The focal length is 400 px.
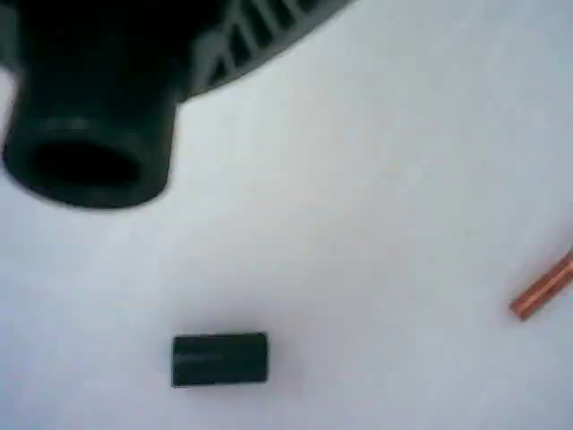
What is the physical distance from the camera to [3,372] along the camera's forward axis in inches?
11.71

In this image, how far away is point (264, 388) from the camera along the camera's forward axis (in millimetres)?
302

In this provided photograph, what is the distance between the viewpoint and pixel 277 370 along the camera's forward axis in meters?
0.305

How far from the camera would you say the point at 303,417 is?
298mm

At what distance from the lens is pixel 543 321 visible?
32.1 cm
